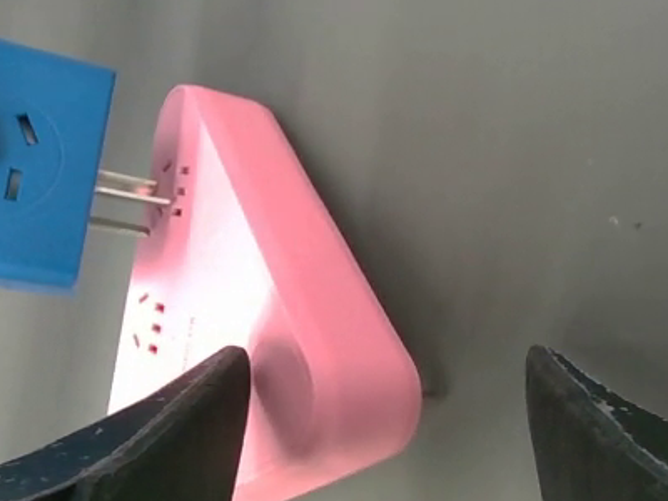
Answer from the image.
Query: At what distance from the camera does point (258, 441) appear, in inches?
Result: 5.9 in, roughly.
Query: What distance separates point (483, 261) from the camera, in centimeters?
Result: Estimated at 16.7 cm.
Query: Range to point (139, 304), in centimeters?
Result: 21.3 cm or so.
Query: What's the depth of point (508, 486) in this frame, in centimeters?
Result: 15.5 cm, roughly.
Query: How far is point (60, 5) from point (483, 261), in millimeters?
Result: Estimated: 285 mm.
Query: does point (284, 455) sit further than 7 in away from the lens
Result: No
